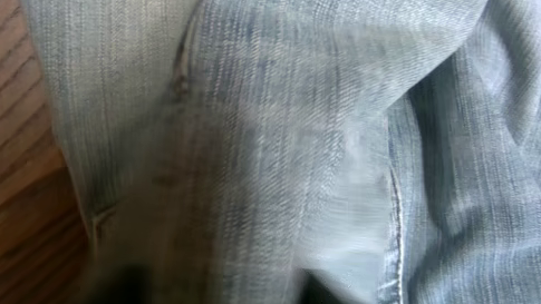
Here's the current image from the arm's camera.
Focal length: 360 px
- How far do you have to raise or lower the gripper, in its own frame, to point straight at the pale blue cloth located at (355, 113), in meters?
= up: 0.039
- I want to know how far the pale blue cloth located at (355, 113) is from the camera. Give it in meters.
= 0.097
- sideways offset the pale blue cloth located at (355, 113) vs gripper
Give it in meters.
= right: 0.036
